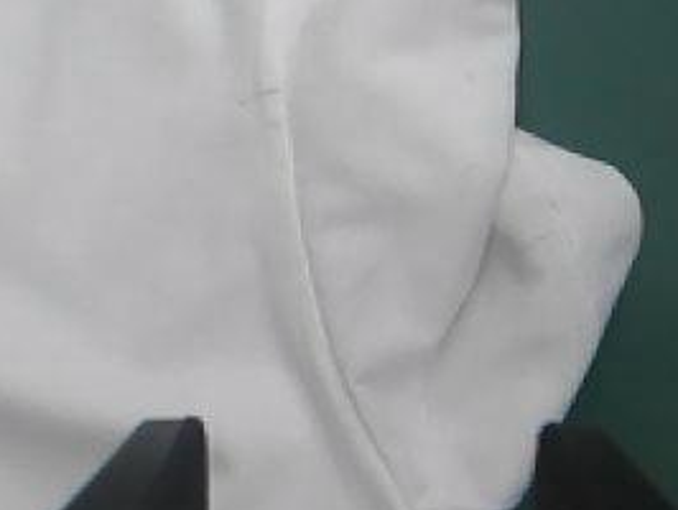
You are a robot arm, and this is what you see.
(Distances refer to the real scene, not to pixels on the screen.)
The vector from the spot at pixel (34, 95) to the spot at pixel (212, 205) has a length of 5.6 centimeters.
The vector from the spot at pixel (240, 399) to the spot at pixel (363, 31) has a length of 9.9 centimeters.
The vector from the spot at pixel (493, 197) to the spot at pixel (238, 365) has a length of 7.8 centimeters.
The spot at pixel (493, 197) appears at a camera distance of 31.6 centimeters.
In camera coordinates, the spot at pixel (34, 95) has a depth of 33.0 centimeters.
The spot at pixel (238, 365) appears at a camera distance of 32.3 centimeters.
